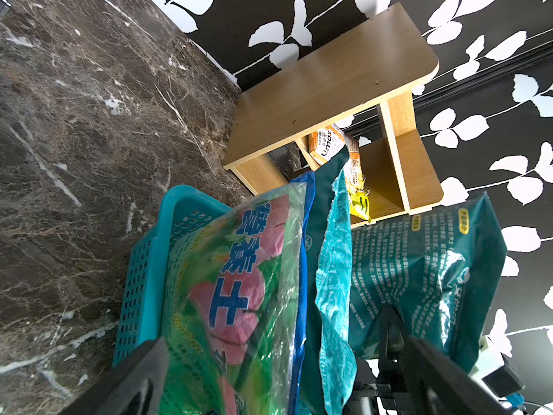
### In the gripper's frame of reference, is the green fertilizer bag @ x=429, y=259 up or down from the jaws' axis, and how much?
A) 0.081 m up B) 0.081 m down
B

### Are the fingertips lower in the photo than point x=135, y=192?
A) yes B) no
A

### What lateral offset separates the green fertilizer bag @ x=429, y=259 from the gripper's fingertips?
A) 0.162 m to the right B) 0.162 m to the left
A

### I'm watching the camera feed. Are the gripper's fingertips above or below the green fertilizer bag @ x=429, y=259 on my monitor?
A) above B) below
B

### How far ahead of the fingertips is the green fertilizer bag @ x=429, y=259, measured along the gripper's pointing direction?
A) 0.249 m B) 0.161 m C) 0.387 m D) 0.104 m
B

